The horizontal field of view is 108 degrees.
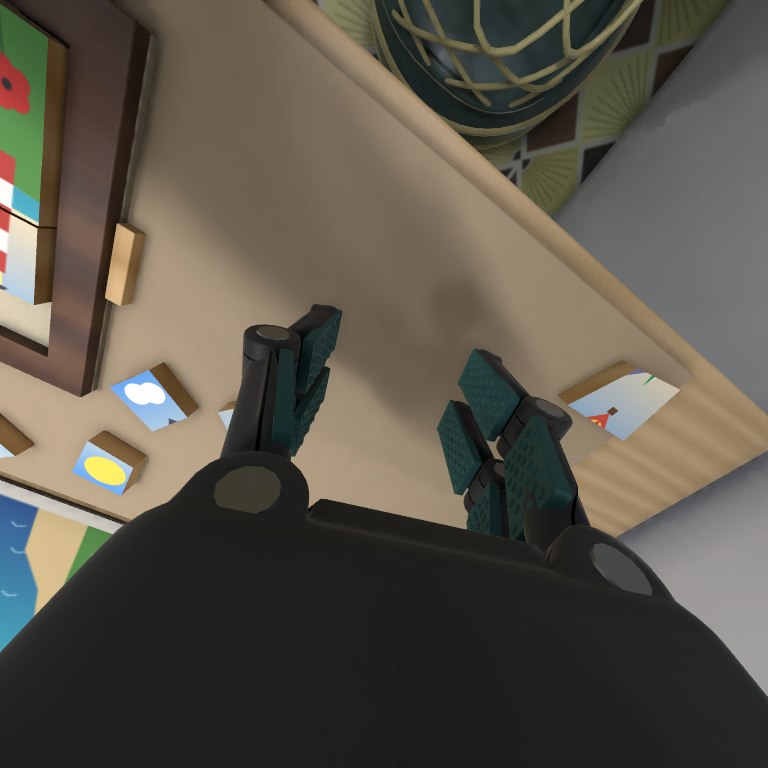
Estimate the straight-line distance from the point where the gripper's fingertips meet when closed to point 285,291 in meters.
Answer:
0.11

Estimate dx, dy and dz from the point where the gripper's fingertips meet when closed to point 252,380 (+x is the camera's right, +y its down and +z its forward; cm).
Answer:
(-3.7, -0.3, -6.1)

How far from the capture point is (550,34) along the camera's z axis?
534mm

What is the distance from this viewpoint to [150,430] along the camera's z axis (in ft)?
0.78

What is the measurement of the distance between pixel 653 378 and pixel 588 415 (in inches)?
1.71

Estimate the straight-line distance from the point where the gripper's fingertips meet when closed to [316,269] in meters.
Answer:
0.10

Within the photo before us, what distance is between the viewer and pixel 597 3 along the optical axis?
1.686 ft

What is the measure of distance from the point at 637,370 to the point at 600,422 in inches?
1.66

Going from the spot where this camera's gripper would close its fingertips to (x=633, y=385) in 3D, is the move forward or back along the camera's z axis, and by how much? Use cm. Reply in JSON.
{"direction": "forward", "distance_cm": 5.6}

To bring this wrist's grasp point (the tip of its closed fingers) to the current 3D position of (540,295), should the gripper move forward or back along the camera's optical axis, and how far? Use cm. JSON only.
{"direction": "forward", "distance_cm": 4.7}

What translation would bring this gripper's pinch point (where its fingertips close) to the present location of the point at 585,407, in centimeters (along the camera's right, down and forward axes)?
(13.6, 1.4, 6.6)

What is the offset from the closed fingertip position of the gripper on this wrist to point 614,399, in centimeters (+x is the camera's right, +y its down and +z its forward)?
(15.3, 0.8, 6.2)

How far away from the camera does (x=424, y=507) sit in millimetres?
272

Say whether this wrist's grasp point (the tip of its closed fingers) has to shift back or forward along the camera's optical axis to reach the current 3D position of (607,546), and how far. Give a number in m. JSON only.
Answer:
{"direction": "back", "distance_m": 0.084}

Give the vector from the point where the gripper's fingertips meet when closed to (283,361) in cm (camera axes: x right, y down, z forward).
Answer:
(-3.1, -0.8, -5.7)

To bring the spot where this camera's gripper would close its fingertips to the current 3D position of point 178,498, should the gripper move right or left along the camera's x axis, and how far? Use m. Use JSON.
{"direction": "left", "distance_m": 0.030}

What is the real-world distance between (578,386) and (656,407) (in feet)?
0.17

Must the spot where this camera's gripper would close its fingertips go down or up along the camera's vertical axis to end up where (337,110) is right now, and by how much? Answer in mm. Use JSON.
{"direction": "up", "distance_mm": 139}

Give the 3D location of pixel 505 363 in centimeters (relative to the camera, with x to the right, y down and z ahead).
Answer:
(8.7, -1.5, 19.9)

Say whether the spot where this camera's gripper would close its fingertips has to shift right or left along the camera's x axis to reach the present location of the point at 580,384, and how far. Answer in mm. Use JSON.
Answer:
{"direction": "right", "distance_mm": 136}
